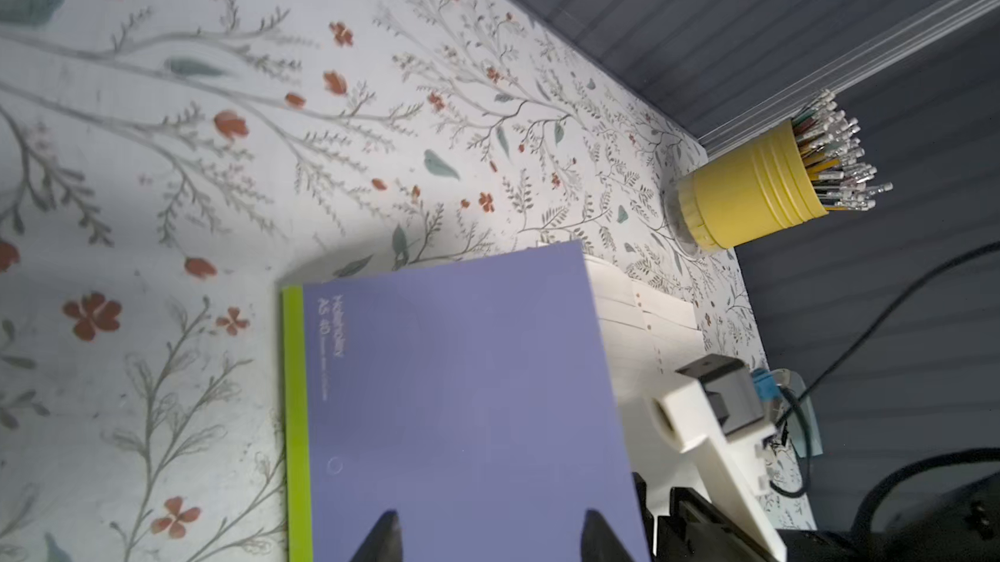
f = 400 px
Fingertips to the notebook @ (453, 419): how far? No need to be exact.

8 centimeters

